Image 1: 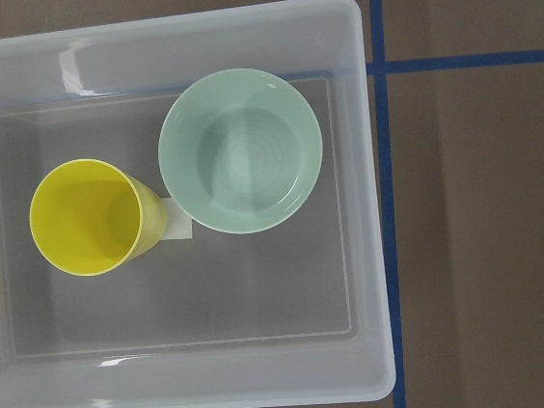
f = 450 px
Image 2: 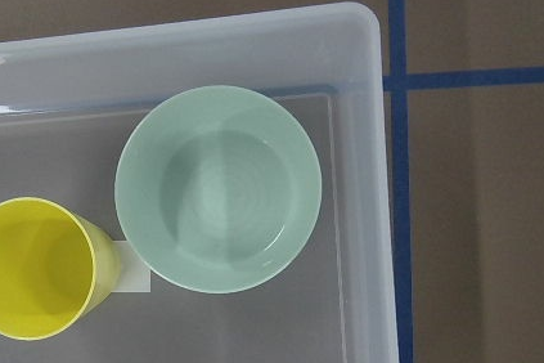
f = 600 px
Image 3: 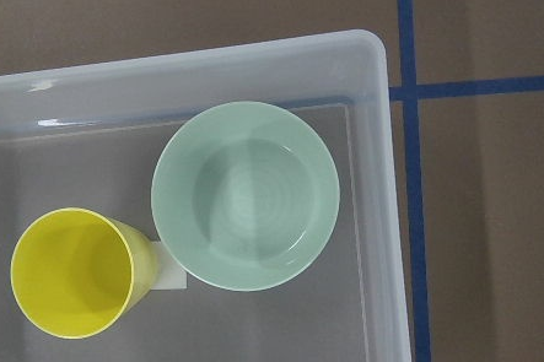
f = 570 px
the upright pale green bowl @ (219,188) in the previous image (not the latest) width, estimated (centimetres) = 12.0
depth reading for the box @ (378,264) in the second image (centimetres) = 29.5
